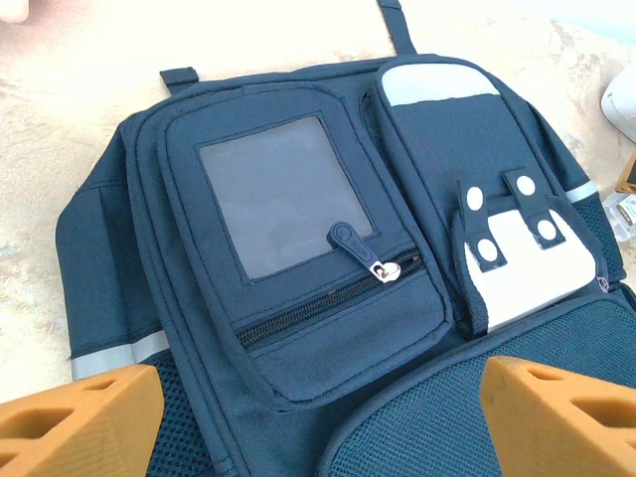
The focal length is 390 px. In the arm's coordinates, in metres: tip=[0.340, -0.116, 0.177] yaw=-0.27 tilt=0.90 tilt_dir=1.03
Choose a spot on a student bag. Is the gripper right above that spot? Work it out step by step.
Student bag: at (298, 328)
Going straight down, the gripper lands at: (251, 386)
Gap right in the picture ≈ 0.020 m
Gap up in the picture ≈ 0.026 m
Picture right, in the arm's axes = (cos(yaw), sin(yaw)) = (cos(-0.27), sin(-0.27)) = (0.964, -0.267)
Picture up, in the arm's axes = (-sin(yaw), cos(yaw)) = (0.267, 0.964)
Move = gap right · picture right + gap up · picture up = 0.020 · (0.964, -0.267) + 0.026 · (0.267, 0.964) = (0.026, 0.020) m
Target = tip + move = (0.340, -0.116) + (0.026, 0.020) = (0.366, -0.096) m
Distance to move = √(0.026² + 0.020²) = 0.033 m
Lined up (within 0.02 m)? 0.033 ≥ 0.02, so no
